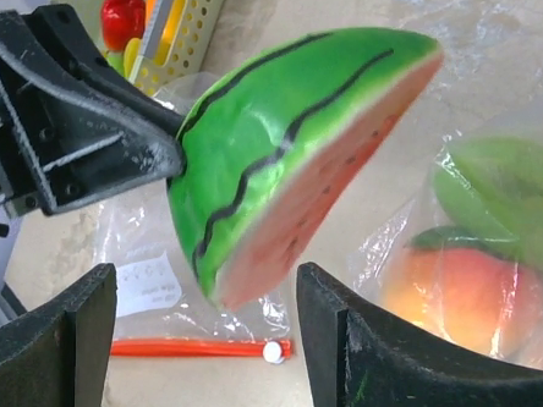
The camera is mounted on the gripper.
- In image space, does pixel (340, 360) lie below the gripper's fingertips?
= yes
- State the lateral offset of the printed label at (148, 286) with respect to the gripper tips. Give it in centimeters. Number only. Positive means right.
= -6.1
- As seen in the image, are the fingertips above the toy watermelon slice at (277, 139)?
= no
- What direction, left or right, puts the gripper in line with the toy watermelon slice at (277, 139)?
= right
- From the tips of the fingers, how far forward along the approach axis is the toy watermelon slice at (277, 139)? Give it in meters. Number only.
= 0.042
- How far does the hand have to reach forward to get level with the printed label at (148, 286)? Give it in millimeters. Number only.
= 174
